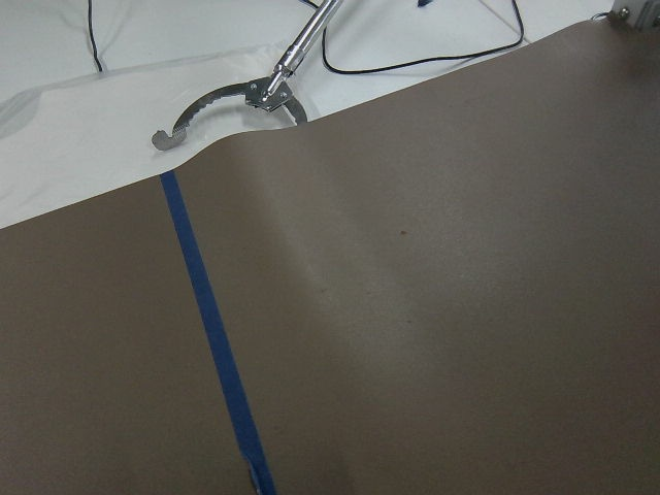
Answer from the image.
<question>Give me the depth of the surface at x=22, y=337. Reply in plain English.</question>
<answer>270 mm or so.</answer>
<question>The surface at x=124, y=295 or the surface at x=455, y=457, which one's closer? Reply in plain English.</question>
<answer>I'd say the surface at x=455, y=457.</answer>
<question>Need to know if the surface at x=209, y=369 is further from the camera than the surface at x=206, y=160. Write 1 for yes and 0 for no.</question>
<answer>0</answer>
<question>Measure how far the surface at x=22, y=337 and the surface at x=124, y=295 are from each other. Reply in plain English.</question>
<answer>approx 59 mm</answer>
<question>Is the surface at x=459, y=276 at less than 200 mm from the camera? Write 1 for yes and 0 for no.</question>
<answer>0</answer>
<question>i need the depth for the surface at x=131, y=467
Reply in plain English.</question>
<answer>Depth: 226 mm.</answer>
